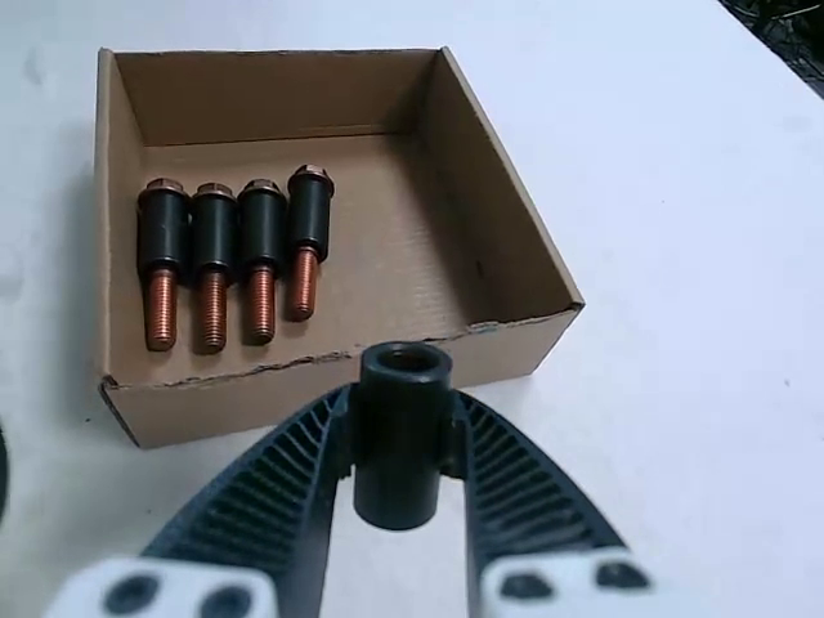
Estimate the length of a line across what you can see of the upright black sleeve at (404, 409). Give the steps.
Physical size: about 4.2 cm
Edge pixels: (404, 343), (404, 529)
Apparent size = 529 - 343 = 186 px
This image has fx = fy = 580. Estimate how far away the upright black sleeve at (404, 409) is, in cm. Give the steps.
Depth = focal length * physical size / apparent size = 580 * 4.2 / 186 = 13.1 cm
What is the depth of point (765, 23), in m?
1.735
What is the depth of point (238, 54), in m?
0.245
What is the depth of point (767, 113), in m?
0.382
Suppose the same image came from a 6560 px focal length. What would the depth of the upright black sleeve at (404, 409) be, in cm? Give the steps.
Depth = focal length * physical size / apparent size = 6560 * 4.2 / 186 = 148.1 cm
